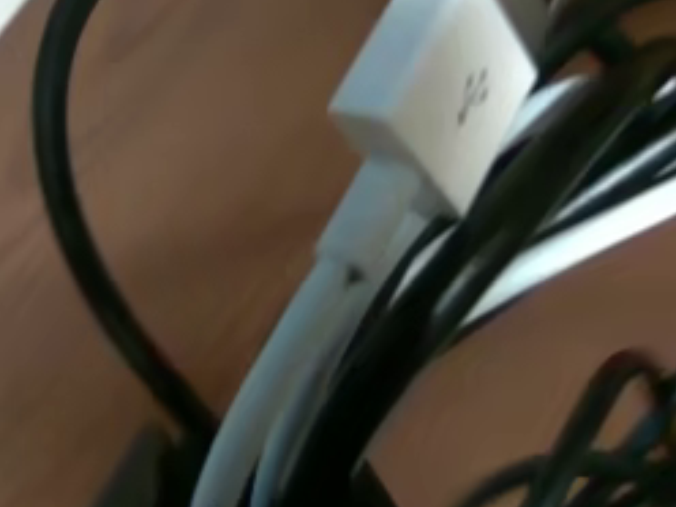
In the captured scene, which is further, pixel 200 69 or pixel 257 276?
pixel 200 69

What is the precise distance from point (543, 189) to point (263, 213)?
402mm

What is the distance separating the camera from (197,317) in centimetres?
46.8

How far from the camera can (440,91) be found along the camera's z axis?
0.269 ft

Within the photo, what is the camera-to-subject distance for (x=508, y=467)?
39.9 cm

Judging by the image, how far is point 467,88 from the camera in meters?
0.084

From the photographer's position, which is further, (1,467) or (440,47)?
(1,467)

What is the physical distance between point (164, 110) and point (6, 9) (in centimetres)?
16.9

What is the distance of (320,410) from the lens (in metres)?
0.082

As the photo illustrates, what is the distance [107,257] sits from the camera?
1.637ft

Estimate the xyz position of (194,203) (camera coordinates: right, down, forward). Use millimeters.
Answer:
(-82, -29, 500)

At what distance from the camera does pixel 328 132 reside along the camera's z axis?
19.52 inches

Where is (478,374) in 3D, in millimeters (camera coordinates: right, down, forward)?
(62, 54, 420)

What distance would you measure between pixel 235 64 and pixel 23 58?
0.164 meters

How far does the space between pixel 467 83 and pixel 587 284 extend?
1.168 feet

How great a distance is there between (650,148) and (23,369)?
0.447 meters

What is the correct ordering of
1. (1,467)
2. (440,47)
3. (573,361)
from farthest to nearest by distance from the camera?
(1,467) > (573,361) > (440,47)

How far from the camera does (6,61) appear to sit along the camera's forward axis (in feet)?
1.930

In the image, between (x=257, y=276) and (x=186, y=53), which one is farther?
(x=186, y=53)

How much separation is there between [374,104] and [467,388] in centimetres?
35.2

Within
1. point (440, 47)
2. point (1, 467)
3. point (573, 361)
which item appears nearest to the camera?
point (440, 47)

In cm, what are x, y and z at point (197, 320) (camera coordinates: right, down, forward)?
(-7.5, 3.5, 46.9)

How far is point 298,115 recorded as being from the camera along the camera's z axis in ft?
1.658
